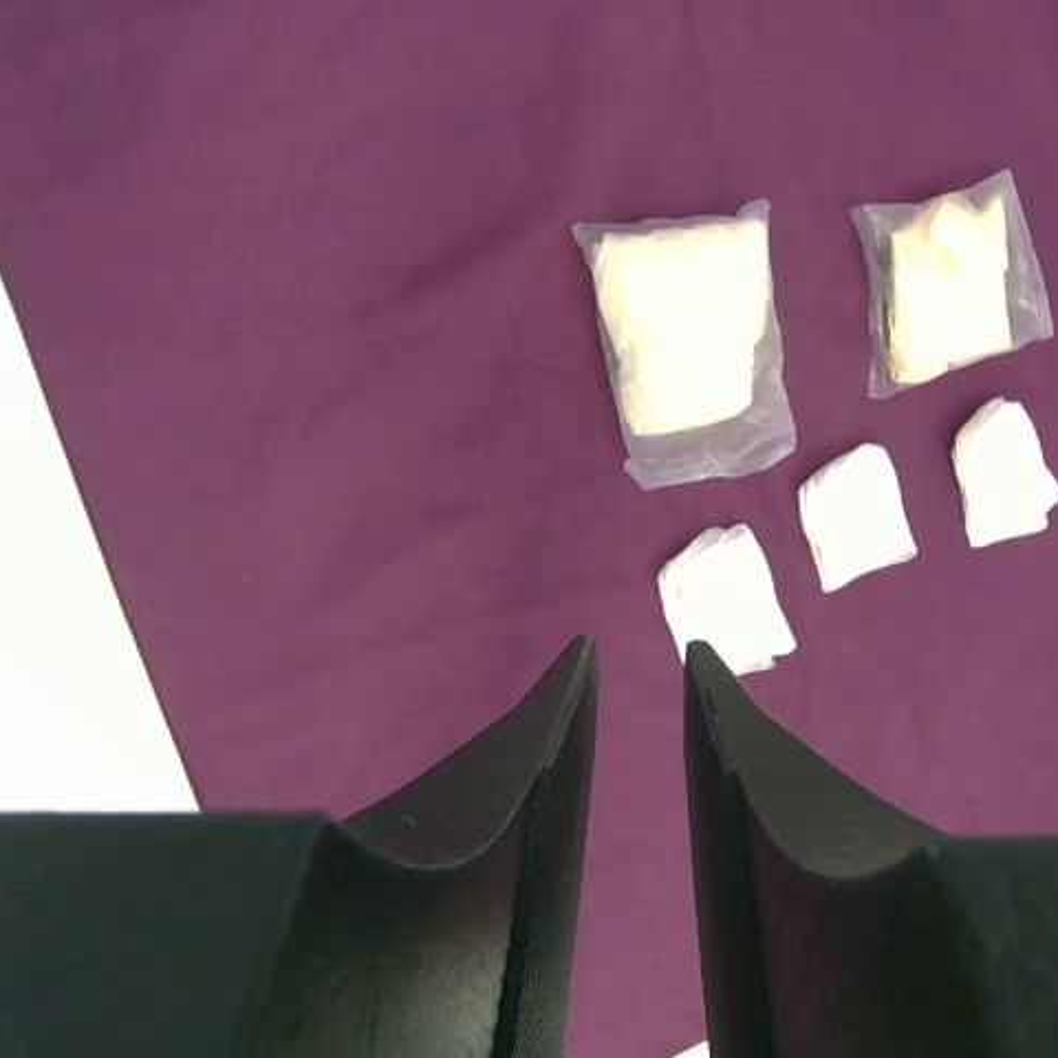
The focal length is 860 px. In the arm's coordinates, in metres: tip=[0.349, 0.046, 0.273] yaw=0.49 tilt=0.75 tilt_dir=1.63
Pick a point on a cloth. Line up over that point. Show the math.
Cloth: at (274, 219)
Spot straight below the gripper: (434, 477)
Offset right in the picture ~ -0.060 m
Offset up in the picture ~ 0.107 m
Picture right, in the arm's axes = (cos(yaw), sin(yaw)) = (cos(0.49), sin(0.49)) = (0.882, 0.471)
Picture up, in the arm's axes = (-sin(yaw), cos(yaw)) = (-0.471, 0.882)
Move = offset right * picture right + offset up * picture up = -0.060 * (0.882, 0.471) + 0.107 * (-0.471, 0.882) = (-0.103, 0.066) m
Target = tip + move = (0.349, 0.046) + (-0.103, 0.066) = (0.246, 0.112) m
Distance to move = sqrt((-0.103)**2 + 0.066**2) = 0.122 m
Lined up before the move (within 0.02 m)? 0.122 >= 0.02, so no
